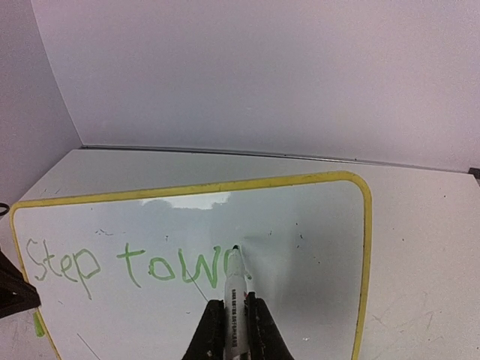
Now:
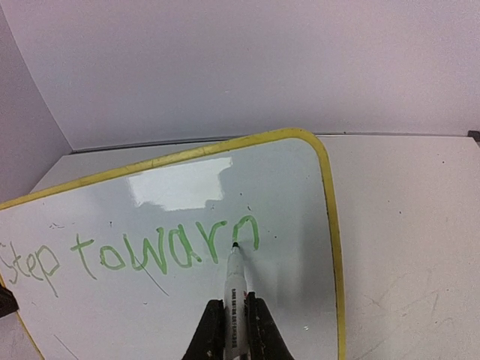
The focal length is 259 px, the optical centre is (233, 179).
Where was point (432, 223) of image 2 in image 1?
[431, 251]
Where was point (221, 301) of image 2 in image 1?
on the gripper
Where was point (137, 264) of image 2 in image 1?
[188, 277]
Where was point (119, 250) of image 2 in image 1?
[171, 262]
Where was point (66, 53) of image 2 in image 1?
[89, 49]
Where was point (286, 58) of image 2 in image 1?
[310, 84]
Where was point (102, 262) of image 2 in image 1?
[150, 272]
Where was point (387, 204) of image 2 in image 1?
[391, 231]
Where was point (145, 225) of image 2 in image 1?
[201, 240]
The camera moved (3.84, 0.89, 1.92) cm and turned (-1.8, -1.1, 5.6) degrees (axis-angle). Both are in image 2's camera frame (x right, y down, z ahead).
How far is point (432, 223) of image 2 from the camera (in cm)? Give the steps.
In image 1: (431, 251)
Lens distortion: too large to triangulate
Estimated depth ≈ 26.3 cm
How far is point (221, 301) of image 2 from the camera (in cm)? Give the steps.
In image 1: it moves with the camera, so can't triangulate
Estimated depth ≈ 9.0 cm
